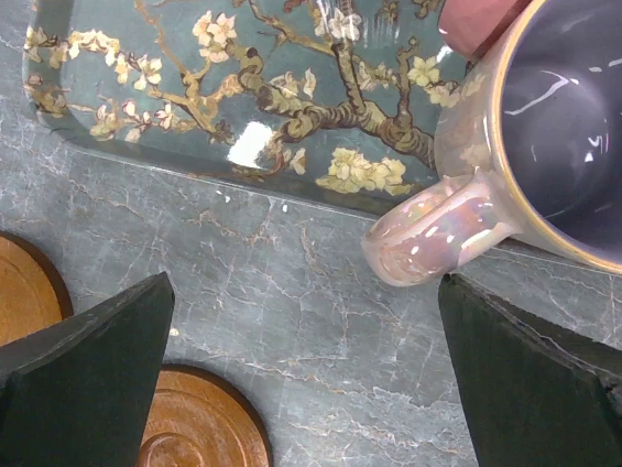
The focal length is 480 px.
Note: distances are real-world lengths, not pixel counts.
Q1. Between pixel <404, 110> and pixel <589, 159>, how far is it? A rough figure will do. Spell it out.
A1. nine centimetres

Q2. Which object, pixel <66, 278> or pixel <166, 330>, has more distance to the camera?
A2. pixel <66, 278>

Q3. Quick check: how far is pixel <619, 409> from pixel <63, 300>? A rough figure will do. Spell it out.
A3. twenty-six centimetres

